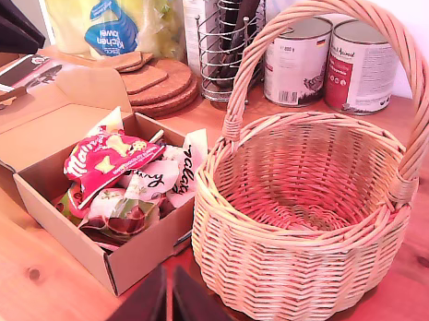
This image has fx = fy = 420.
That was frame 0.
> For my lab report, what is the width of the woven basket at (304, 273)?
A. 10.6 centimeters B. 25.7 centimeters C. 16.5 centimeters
C
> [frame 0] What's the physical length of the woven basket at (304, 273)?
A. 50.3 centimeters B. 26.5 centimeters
B
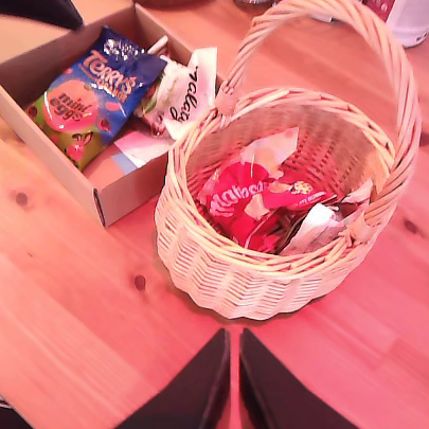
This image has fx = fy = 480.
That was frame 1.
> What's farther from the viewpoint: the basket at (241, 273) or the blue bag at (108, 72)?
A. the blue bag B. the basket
A
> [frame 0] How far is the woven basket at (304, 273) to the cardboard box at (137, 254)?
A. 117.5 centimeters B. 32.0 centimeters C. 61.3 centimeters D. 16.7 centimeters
D
